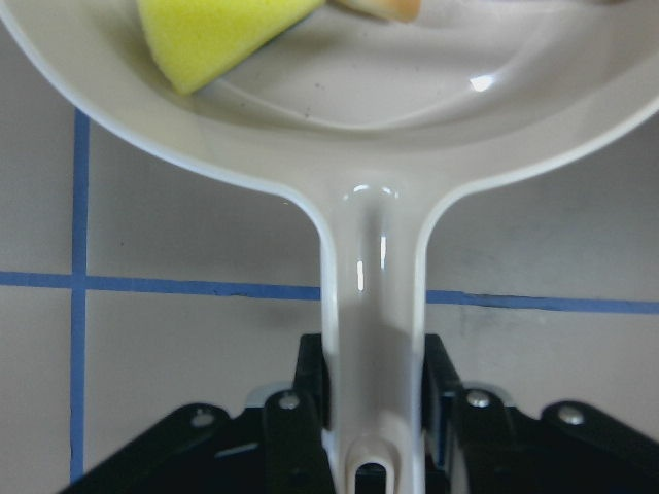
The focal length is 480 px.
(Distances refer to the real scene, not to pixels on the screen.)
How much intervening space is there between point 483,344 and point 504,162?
21.2 centimetres

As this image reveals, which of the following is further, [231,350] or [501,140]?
[231,350]

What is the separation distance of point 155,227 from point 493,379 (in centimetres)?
25.3

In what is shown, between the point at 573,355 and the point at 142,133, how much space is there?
12.51 inches

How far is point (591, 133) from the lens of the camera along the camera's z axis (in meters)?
0.14

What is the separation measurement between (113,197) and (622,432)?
1.018ft

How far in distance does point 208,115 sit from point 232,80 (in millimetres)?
21

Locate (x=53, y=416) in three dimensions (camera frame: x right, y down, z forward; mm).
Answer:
(-195, 117, 328)

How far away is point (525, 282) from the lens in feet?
1.09

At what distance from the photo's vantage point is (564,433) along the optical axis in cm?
10.1

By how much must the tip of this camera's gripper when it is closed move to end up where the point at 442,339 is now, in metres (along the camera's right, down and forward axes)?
(0.060, 0.026, 0.172)

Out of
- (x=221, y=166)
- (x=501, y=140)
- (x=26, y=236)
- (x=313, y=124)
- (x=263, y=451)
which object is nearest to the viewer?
(x=263, y=451)

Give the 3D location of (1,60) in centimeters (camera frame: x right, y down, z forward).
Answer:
(-21.7, -12.0, 30.9)

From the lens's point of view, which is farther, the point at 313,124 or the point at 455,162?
the point at 313,124

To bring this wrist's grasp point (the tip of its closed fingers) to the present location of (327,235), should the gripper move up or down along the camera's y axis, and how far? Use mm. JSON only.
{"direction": "up", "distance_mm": 42}

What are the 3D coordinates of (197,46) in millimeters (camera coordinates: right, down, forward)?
(-52, -73, 177)

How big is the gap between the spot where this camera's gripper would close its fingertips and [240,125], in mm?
98

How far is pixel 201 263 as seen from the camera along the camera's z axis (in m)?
0.32

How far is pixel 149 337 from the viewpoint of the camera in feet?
1.07

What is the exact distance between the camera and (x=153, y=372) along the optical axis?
1.077ft

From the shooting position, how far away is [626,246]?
33.5 cm

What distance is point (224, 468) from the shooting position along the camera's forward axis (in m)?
0.10

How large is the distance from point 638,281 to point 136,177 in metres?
0.35

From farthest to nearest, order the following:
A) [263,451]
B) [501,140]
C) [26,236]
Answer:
1. [26,236]
2. [501,140]
3. [263,451]

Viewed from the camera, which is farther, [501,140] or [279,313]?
[279,313]

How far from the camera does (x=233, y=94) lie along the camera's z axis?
0.19 metres

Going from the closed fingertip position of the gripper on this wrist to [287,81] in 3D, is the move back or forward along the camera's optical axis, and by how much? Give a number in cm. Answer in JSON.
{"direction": "forward", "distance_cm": 2.9}
